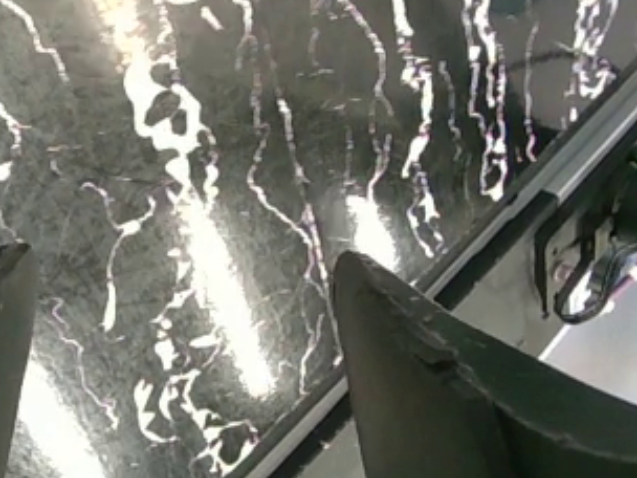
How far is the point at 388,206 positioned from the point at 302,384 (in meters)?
0.094

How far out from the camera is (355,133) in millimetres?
362

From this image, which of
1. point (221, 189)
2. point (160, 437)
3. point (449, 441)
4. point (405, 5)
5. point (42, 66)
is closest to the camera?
point (449, 441)

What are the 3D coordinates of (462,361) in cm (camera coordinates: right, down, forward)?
(1.6, 1.4, 9.7)

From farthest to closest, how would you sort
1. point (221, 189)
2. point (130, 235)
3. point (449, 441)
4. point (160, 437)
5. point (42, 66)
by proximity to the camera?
point (160, 437) → point (221, 189) → point (130, 235) → point (42, 66) → point (449, 441)

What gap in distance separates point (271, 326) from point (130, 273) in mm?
90

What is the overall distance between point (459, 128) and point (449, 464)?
34.9 cm

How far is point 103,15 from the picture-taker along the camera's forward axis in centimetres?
24.2

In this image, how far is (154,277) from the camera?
11.78 inches

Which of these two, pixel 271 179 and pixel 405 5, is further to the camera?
pixel 405 5

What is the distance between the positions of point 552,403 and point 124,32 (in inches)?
7.99

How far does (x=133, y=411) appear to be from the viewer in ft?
1.038

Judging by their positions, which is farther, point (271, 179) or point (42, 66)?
point (271, 179)

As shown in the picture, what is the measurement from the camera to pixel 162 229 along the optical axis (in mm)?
295

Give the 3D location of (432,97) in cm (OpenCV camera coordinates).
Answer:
(5.4, -6.8, 39.8)

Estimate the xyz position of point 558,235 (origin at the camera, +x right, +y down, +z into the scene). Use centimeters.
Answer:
(14.8, -0.3, 54.1)

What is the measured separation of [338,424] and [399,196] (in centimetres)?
12.4

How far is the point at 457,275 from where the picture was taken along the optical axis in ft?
1.616

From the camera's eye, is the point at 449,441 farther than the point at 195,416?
No

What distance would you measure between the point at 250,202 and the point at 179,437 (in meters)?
0.103

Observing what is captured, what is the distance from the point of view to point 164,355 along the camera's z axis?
0.318 meters

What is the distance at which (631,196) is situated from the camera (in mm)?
584

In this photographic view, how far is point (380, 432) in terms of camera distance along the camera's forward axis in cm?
12.3
